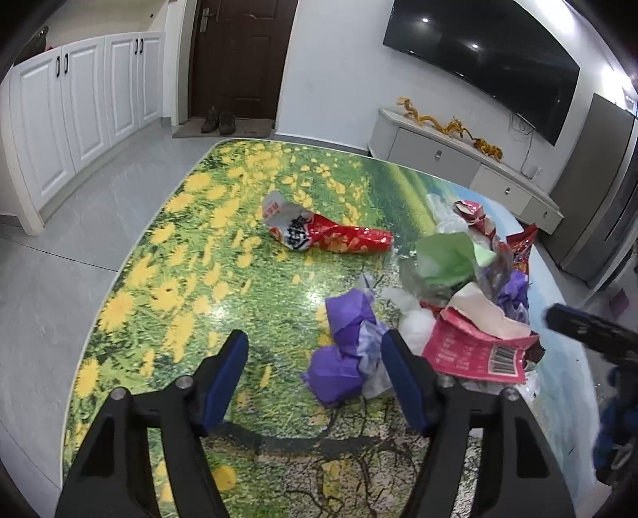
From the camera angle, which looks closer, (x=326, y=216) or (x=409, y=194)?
(x=326, y=216)

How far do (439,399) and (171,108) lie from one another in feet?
7.911

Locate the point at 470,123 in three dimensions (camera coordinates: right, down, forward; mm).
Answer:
(1023, -964, 1175)

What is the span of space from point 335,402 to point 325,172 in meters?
0.270

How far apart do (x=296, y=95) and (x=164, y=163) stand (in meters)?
0.895

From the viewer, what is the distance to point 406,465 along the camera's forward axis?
102mm

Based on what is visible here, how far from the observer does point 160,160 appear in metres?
1.182

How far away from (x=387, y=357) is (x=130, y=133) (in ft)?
6.867

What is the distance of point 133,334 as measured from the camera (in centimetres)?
12.6

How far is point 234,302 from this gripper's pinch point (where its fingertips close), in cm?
6.4

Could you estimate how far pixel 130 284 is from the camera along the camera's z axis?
149 mm

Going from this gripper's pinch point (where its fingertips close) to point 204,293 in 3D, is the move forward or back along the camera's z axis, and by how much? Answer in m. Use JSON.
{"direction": "forward", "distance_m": 0.029}

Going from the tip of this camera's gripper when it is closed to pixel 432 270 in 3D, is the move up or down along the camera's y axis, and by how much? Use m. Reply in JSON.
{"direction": "up", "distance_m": 0.033}

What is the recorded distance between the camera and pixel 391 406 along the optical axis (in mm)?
129

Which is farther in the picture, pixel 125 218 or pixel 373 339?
pixel 125 218

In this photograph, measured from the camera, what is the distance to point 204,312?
0.492ft

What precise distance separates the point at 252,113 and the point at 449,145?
1611 millimetres

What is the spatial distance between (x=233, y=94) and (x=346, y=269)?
7.237ft

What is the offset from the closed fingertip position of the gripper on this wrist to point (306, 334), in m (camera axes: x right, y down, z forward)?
(-0.006, 0.008, 0.024)

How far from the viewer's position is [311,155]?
1.094ft

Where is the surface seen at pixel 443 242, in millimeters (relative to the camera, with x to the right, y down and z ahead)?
(88, -18, 152)

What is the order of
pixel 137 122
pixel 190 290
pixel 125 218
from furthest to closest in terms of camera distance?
1. pixel 137 122
2. pixel 125 218
3. pixel 190 290

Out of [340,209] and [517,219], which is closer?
[340,209]

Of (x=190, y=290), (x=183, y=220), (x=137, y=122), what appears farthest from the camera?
(x=137, y=122)

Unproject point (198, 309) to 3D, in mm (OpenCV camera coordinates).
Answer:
(-79, 28, 150)

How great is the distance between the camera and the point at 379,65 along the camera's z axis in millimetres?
1019

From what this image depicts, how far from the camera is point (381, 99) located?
118.0cm
